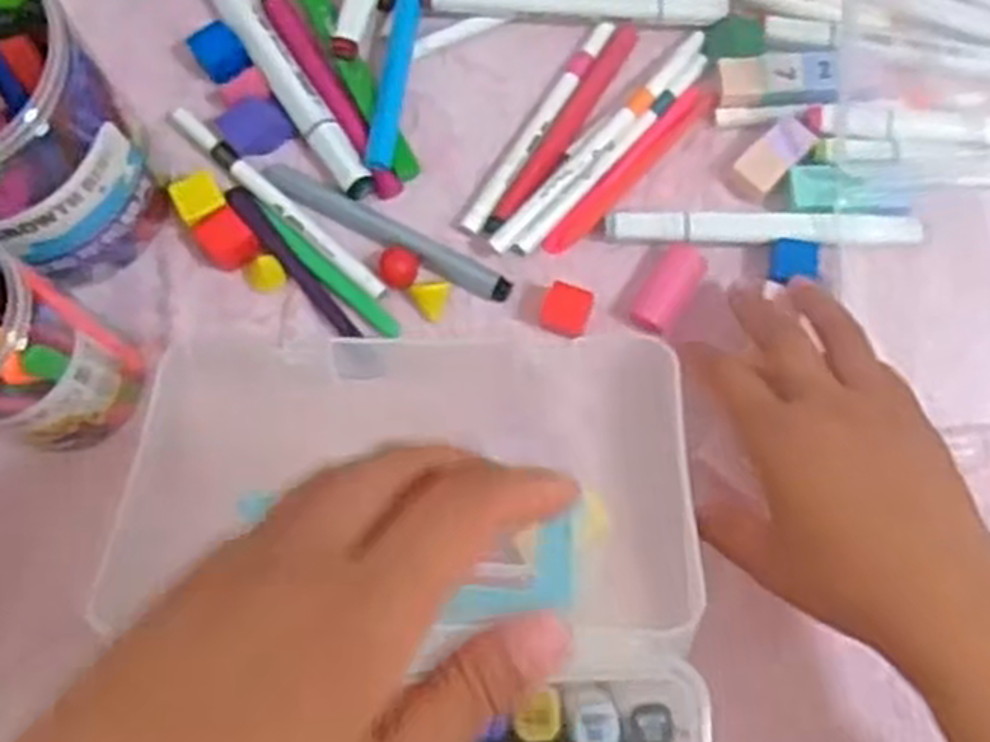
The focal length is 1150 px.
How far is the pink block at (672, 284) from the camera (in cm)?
52.8
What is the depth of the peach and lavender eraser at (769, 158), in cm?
54.5
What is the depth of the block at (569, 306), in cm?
51.7
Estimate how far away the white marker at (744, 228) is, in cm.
53.4
